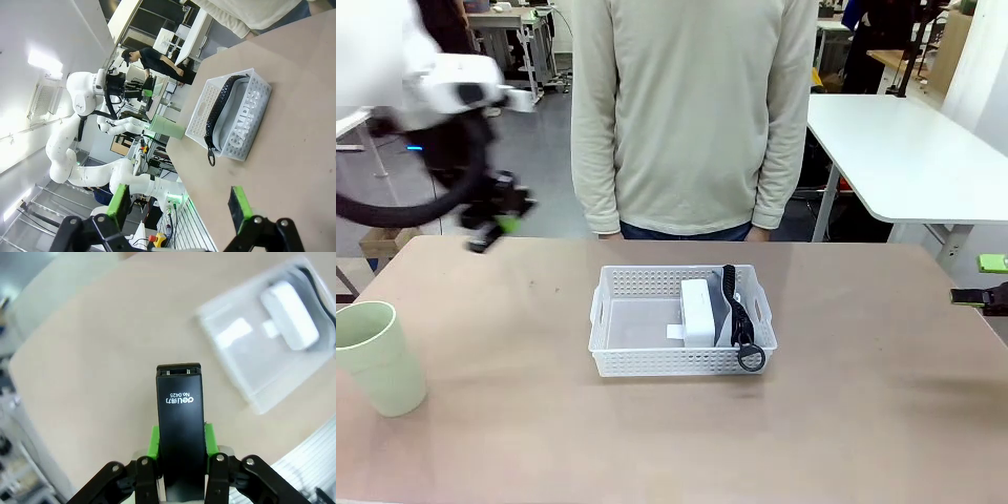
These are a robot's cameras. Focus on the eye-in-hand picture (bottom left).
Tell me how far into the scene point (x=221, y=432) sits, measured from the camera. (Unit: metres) 0.388 m.
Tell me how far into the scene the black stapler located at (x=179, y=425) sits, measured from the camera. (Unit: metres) 0.120 m.
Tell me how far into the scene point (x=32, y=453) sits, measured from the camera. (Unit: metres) 1.210 m.
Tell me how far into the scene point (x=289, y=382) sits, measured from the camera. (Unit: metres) 0.314 m.
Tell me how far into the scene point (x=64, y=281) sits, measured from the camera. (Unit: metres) 1.160 m.
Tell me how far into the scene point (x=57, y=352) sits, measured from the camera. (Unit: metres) 0.389 m.
